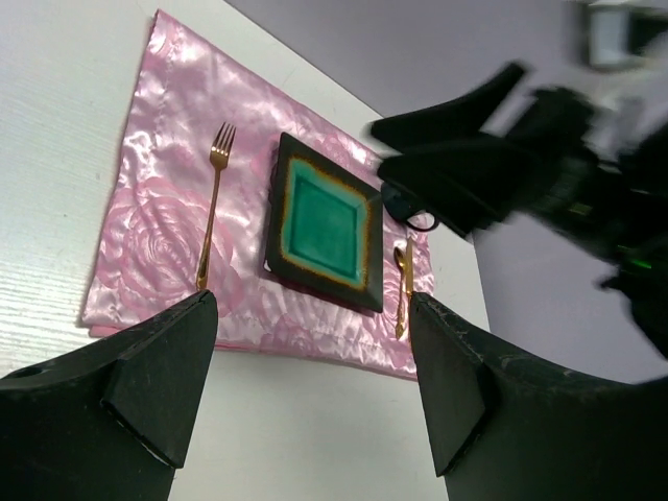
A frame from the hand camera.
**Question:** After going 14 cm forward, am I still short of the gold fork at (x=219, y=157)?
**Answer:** Yes.

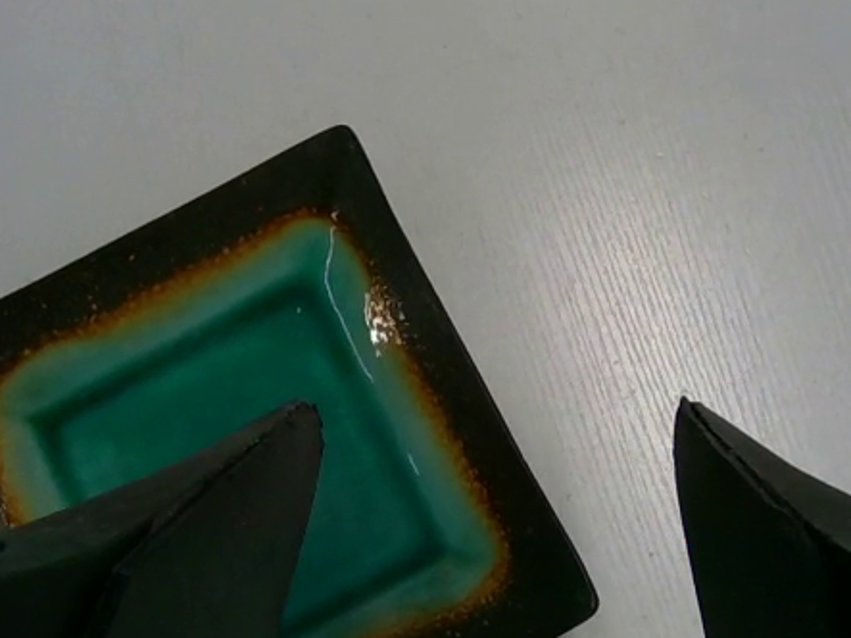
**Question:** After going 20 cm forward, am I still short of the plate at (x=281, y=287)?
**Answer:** No.

